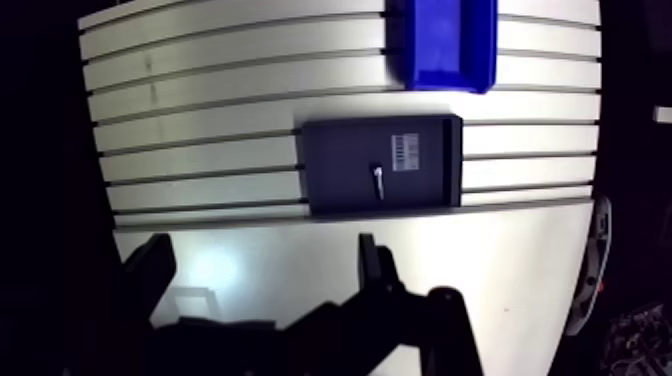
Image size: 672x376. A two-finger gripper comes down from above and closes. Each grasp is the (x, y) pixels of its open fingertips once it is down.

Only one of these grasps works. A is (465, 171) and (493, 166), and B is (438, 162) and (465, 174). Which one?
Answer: B

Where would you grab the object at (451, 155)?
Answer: [[437, 162], [465, 159]]

